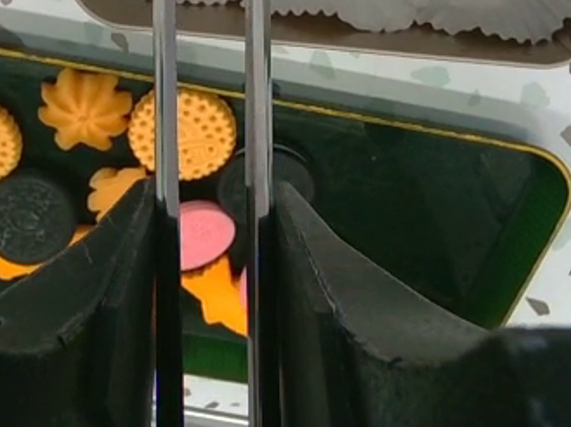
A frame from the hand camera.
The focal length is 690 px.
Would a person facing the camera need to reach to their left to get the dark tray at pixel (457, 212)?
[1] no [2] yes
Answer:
2
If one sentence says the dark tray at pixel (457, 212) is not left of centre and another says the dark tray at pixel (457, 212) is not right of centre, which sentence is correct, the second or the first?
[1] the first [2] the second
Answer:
1
